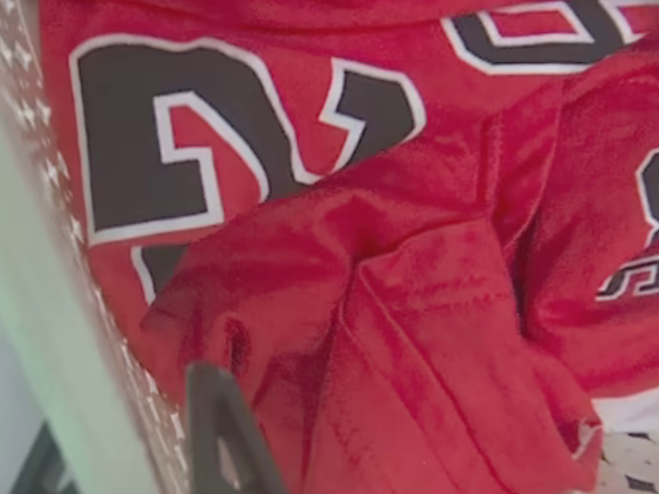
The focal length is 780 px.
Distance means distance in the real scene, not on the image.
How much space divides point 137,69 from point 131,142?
19 millimetres

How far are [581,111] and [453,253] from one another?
50 mm

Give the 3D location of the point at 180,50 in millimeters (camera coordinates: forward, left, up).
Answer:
(203, 38, 51)

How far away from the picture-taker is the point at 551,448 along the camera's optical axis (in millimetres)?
220

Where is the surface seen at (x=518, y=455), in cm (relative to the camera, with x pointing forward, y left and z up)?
(21.9, -5.0, -5.6)

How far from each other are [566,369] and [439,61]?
0.09 meters

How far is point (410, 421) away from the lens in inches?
8.43

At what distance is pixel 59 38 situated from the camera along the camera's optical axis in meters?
0.20

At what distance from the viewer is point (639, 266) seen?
22.5 centimetres

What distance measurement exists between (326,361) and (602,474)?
84mm

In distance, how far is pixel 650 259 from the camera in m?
0.22

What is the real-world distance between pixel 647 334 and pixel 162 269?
13.1cm

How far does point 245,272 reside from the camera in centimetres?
21.8

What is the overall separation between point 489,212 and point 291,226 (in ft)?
0.18

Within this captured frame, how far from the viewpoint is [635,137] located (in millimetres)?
222

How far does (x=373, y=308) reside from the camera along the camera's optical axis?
21.9cm

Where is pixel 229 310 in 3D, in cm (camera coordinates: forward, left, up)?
(21.4, 2.7, -1.7)

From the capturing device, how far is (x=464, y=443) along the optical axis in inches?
8.47
